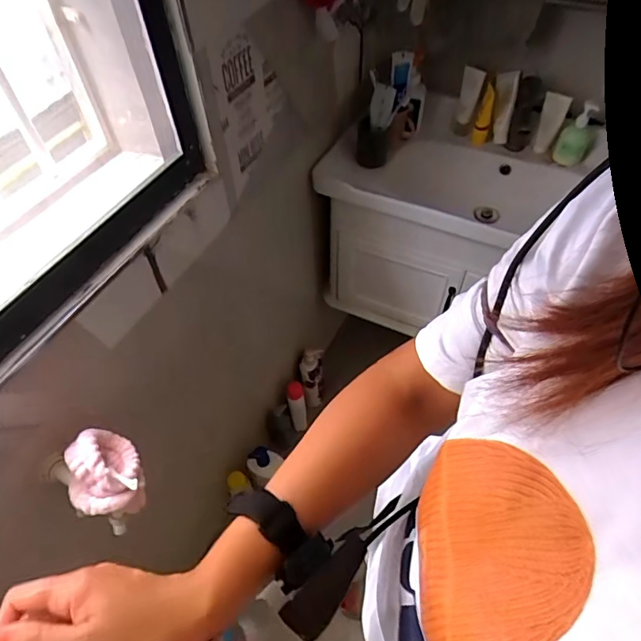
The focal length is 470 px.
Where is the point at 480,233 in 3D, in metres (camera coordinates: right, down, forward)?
(0.358, -0.195, 1.060)

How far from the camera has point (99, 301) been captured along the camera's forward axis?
0.676m

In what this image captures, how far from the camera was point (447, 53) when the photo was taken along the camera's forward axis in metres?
1.194

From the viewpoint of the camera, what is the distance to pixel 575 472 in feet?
0.747

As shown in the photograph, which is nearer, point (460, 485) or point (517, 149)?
point (460, 485)

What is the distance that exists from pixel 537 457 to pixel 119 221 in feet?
2.101

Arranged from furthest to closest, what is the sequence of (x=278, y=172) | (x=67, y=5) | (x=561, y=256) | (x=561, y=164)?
(x=561, y=164)
(x=278, y=172)
(x=67, y=5)
(x=561, y=256)

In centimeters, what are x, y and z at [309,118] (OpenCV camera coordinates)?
(-2.6, -45.7, 107.4)

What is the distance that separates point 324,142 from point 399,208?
27.3cm

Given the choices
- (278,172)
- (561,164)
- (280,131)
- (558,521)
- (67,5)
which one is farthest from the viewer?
(561,164)

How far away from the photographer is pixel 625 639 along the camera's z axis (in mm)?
187

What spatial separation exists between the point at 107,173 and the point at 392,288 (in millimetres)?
761

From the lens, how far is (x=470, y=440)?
0.913 feet

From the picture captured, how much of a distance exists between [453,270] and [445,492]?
3.073 feet

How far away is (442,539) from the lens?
267 millimetres

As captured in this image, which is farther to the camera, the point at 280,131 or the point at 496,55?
the point at 496,55

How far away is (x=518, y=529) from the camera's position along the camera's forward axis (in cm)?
24.0

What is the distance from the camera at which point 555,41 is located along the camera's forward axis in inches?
40.31

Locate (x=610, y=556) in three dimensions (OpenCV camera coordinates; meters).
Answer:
(0.126, 0.103, 0.206)

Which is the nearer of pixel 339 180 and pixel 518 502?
pixel 518 502

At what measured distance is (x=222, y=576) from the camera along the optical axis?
0.323 meters

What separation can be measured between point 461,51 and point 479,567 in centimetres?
128.4

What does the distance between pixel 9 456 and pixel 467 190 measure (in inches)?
44.92
